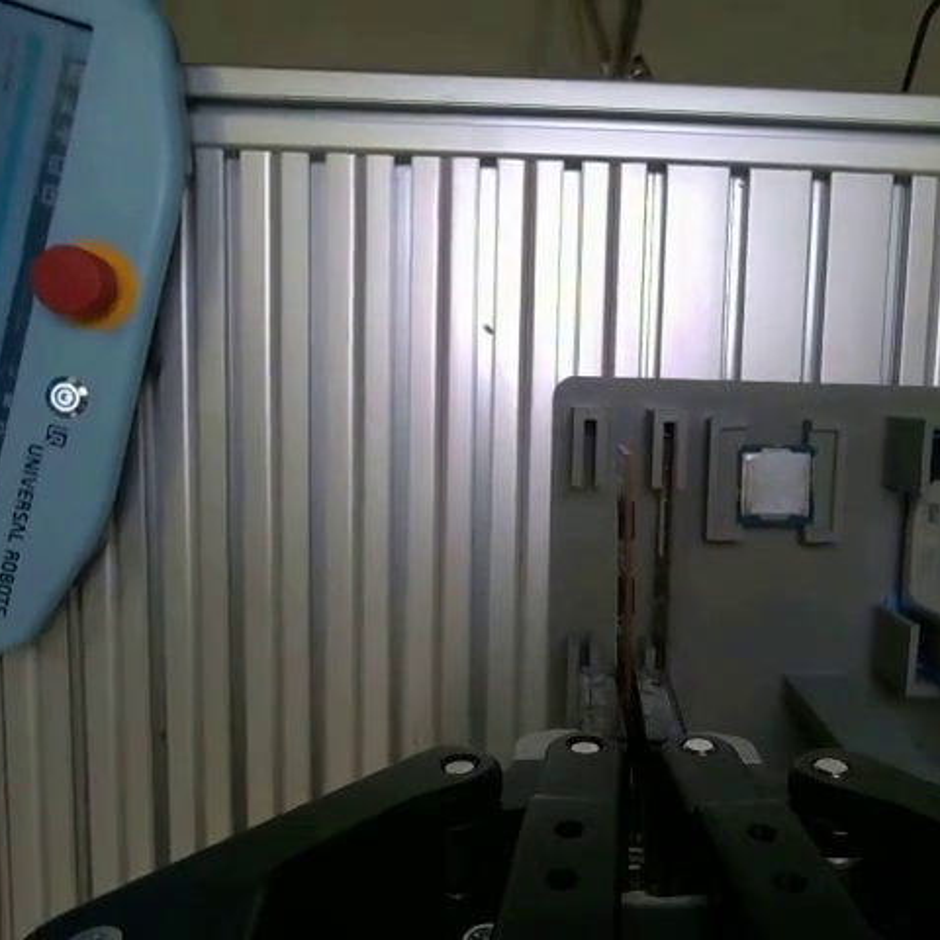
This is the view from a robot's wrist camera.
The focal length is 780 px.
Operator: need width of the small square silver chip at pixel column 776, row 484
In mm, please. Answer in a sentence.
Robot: The estimated width of the small square silver chip at pixel column 776, row 484 is 33 millimeters.
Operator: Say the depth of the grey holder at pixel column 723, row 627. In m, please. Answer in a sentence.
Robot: The estimated depth of the grey holder at pixel column 723, row 627 from the camera is 0.376 meters.
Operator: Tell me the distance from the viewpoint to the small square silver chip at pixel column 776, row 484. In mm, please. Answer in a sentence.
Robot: The z-distance from the camera to the small square silver chip at pixel column 776, row 484 is 358 millimeters.
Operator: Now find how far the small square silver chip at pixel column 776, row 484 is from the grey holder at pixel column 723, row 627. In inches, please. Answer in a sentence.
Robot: A straight line from the grey holder at pixel column 723, row 627 to the small square silver chip at pixel column 776, row 484 would be 2.9 inches long.
